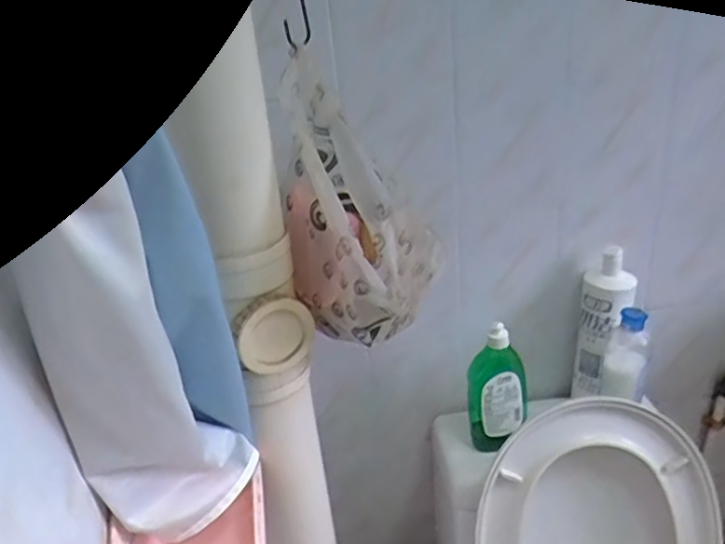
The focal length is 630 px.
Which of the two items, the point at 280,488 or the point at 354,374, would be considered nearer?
the point at 280,488

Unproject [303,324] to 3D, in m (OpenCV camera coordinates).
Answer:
(-0.067, 0.060, 0.718)

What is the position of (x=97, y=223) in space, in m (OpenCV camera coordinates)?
(-0.184, -0.034, 0.437)

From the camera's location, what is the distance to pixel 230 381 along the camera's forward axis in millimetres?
688

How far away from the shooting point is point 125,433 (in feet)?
1.84

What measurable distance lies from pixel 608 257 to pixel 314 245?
0.46 m

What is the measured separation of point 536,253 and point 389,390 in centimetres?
38.2

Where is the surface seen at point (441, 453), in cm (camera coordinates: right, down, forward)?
(12.4, 28.4, 98.9)

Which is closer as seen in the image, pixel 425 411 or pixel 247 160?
pixel 247 160

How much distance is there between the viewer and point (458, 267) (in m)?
1.00

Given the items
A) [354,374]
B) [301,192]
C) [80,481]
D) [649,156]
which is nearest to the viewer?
[80,481]

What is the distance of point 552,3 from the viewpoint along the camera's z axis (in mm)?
746

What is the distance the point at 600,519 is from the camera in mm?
881

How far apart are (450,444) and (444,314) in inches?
8.43

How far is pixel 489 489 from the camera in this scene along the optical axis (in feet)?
2.89

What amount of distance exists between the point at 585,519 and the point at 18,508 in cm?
72.0

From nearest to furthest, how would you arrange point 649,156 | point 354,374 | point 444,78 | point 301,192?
point 301,192, point 444,78, point 649,156, point 354,374

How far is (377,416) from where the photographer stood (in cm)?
117.8

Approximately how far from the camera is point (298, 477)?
0.86 metres

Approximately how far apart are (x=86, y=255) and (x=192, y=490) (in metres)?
0.35

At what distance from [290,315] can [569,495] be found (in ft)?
1.59

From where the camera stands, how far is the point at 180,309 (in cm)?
56.5

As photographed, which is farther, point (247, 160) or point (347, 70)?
point (347, 70)
